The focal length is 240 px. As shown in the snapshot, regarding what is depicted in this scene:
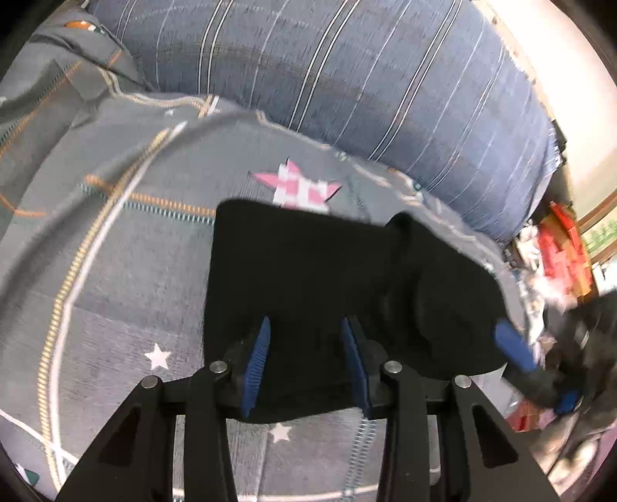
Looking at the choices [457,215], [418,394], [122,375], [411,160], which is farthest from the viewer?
[457,215]

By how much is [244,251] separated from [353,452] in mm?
179

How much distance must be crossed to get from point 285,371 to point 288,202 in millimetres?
150

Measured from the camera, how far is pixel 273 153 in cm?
25.3

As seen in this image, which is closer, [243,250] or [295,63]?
[243,250]

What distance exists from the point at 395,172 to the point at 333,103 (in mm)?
170

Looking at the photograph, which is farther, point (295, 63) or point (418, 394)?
point (295, 63)

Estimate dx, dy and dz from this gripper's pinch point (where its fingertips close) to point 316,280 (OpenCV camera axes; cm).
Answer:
(0.8, -1.9, 4.3)

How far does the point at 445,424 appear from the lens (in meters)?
0.055

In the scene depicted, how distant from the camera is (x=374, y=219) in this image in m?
0.277

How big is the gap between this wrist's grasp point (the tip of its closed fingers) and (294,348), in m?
0.029

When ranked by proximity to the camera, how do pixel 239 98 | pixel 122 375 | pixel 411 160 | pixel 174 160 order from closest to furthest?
pixel 122 375
pixel 174 160
pixel 239 98
pixel 411 160

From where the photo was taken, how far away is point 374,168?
14.27 inches

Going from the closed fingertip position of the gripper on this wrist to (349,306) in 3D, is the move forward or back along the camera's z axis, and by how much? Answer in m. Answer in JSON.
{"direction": "forward", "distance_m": 0.045}

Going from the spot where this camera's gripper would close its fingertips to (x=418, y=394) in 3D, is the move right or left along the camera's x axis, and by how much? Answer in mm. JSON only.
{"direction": "right", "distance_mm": 36}

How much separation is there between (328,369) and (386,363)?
83 mm

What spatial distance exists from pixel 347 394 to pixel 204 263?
0.449ft

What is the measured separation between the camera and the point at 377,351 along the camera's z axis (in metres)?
0.086

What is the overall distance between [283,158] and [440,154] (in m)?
0.321

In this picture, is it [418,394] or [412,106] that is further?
[412,106]

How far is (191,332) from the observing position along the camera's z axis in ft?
0.431

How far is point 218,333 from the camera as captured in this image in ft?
0.436

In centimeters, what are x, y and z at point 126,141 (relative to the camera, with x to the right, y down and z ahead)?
(-18.8, -12.2, 17.2)

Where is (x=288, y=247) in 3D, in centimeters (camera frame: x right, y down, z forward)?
(-1.3, -0.8, 17.6)

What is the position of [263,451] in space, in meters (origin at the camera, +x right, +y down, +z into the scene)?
(-0.028, 0.126, 0.117)

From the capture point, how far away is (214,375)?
71mm

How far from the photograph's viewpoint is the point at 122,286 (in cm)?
12.1
